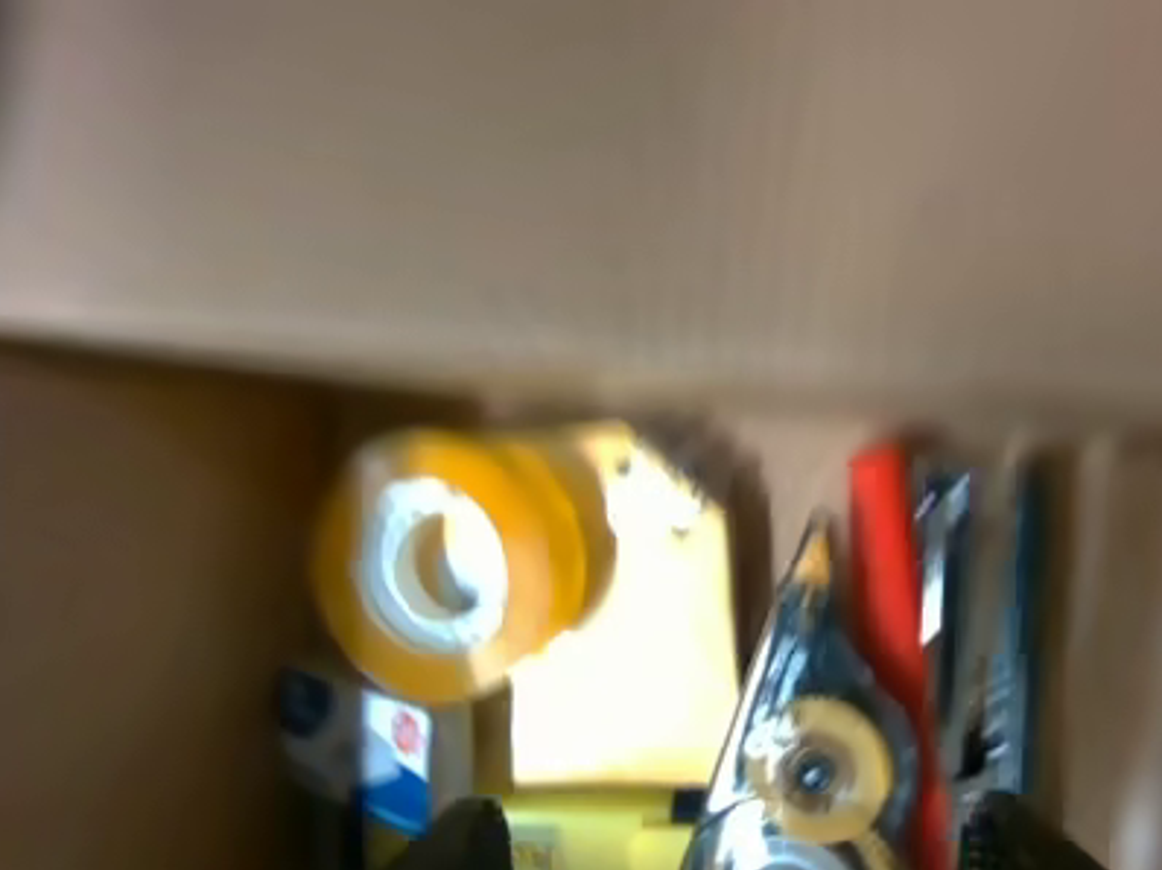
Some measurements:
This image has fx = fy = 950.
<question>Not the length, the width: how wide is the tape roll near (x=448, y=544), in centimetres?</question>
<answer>around 6.0 centimetres</answer>
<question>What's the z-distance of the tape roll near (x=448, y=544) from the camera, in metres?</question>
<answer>around 0.209 metres</answer>
